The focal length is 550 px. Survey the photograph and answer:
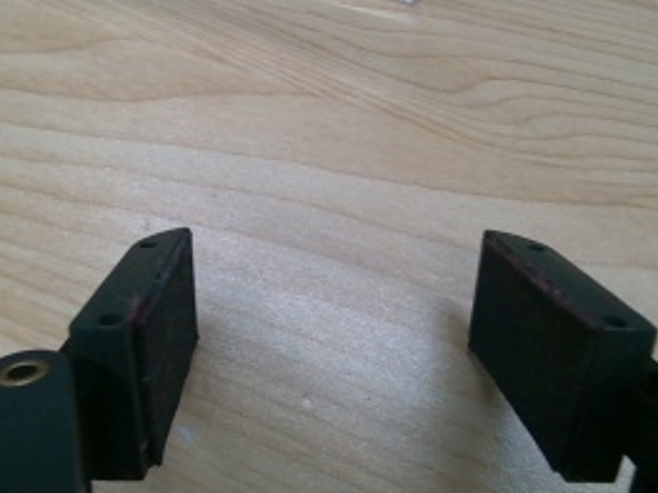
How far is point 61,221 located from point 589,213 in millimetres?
125

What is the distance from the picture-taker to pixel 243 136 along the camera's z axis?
5.41 inches

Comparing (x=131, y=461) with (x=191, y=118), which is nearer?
(x=131, y=461)

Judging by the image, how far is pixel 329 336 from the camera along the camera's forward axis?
4.51 inches

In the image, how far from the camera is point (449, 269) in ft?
0.406

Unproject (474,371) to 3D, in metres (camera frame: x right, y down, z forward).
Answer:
(0.029, 0.026, 0.113)

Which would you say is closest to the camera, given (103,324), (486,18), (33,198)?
(103,324)

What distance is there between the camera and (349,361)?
11.2 cm

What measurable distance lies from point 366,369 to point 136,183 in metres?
0.070

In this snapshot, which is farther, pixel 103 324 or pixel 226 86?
pixel 226 86

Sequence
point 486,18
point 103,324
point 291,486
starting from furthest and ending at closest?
1. point 486,18
2. point 291,486
3. point 103,324

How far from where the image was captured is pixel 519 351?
8.6cm

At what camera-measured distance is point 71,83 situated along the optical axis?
143 mm

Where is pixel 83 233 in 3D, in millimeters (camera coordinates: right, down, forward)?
(-57, -3, 122)

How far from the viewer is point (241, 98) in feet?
0.469

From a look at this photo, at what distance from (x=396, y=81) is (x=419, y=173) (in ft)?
0.099

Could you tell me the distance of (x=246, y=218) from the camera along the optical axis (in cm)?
12.7

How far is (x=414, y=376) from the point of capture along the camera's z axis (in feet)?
0.366

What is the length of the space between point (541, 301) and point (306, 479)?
54mm

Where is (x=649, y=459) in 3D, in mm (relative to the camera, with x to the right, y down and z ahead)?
(39, 26, 69)

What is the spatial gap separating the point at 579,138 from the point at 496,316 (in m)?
0.074

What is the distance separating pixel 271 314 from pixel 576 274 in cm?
6.0

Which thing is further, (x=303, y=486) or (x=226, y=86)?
(x=226, y=86)
